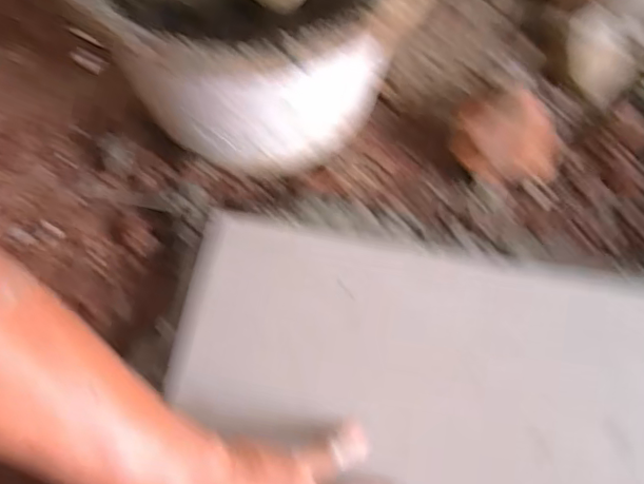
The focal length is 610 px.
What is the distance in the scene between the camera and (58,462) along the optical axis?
10.31 inches

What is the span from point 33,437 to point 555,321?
1.100 ft

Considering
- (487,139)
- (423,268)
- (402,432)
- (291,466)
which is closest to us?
(291,466)

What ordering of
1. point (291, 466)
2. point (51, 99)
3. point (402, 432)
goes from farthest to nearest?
1. point (51, 99)
2. point (402, 432)
3. point (291, 466)

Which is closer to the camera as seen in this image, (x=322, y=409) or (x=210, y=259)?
(x=322, y=409)

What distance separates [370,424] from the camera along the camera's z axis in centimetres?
41.6

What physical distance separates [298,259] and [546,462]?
0.223 metres

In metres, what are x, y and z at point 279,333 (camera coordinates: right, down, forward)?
(-0.031, 0.067, 0.445)

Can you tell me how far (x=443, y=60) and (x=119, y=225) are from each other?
1.099 ft

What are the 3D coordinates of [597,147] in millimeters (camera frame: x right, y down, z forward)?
(249, -86, 550)

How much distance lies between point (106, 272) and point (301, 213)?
169mm

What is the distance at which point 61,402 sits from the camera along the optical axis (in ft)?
0.845

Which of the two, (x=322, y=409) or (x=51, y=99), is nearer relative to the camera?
(x=322, y=409)

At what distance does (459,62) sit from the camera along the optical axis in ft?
1.900

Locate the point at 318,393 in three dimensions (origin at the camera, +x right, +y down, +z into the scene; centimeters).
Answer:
(-0.2, 10.7, 42.6)

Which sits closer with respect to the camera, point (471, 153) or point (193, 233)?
point (193, 233)

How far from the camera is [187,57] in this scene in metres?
0.345

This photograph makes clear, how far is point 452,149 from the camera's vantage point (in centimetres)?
54.4

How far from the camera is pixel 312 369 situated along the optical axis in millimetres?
434

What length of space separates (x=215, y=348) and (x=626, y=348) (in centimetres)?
29.1

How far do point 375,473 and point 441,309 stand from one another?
0.123m

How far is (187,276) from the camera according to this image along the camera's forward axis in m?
0.486

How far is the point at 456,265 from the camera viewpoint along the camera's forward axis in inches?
18.11
